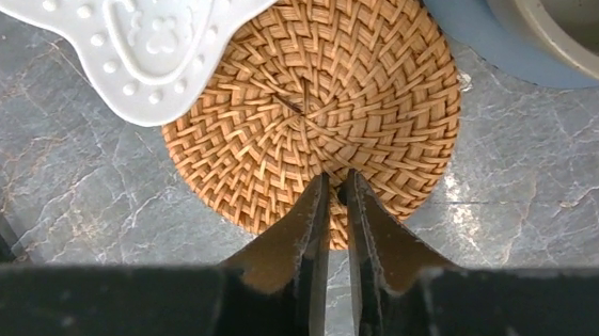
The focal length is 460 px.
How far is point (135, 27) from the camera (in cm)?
13.8
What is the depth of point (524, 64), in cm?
14.5
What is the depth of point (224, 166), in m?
0.154
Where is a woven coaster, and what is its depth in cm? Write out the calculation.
Location: (328, 98)
Endpoints: (244, 227), (418, 3)
Size in the image = sqrt((418 - 244)**2 + (227 - 3)**2) = 284 px
Real size ~ 9.3 cm
Distance = focal length * real size / size in the image = 460 * 9.3 / 284 = 15.1 cm
